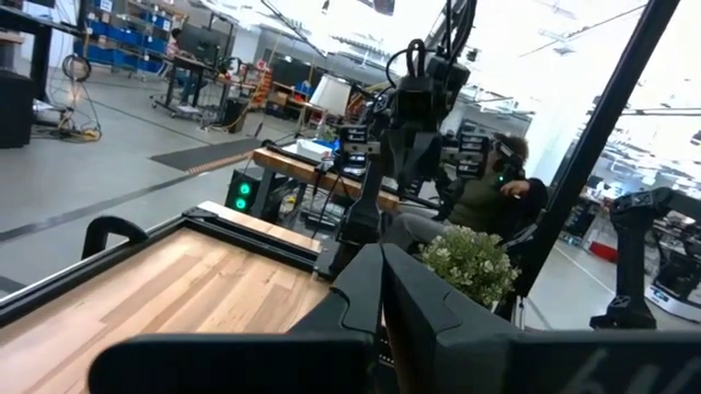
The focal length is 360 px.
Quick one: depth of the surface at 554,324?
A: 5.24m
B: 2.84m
B
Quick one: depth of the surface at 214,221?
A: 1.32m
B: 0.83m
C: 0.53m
B
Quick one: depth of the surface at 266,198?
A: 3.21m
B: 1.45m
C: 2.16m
C
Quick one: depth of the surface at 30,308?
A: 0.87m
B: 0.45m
B
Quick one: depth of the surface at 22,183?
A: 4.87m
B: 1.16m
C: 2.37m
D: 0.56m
C
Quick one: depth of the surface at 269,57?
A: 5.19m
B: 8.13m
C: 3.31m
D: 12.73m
A
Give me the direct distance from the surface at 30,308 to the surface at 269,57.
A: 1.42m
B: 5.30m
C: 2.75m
B
